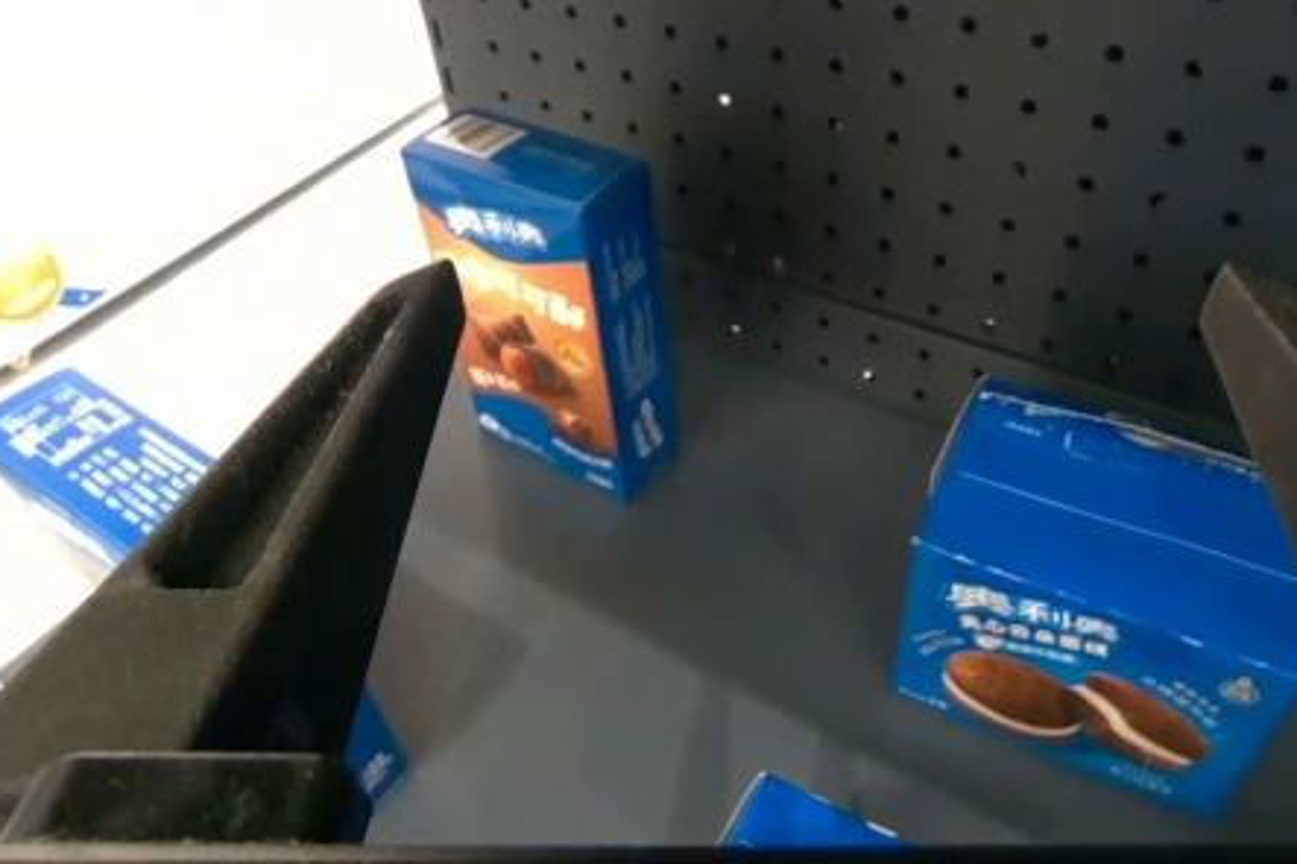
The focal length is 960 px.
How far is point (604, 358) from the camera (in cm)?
35.8
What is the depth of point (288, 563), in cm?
8.1
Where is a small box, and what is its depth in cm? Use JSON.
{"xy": [540, 308], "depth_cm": 35.6}
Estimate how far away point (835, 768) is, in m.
0.327
